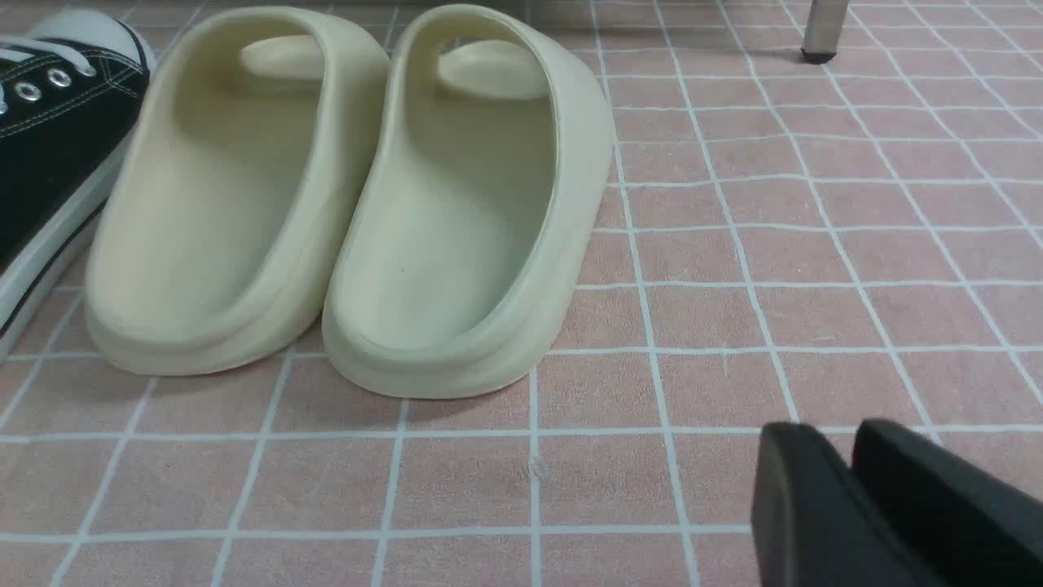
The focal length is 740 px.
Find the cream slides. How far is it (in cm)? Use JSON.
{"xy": [455, 228], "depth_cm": 33.4}
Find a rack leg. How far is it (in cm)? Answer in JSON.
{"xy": [819, 33], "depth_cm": 48.4}
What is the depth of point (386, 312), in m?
0.300
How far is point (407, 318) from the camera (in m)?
0.298
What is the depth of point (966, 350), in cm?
30.4
